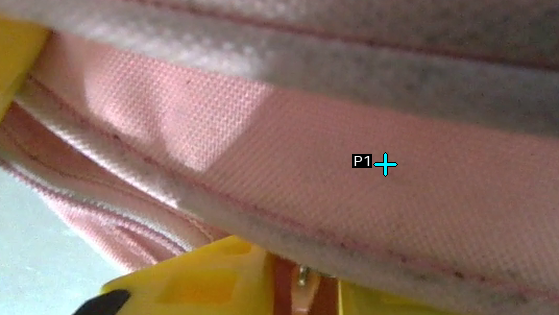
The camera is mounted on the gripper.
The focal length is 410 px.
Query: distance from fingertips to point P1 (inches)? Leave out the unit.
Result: 1.8
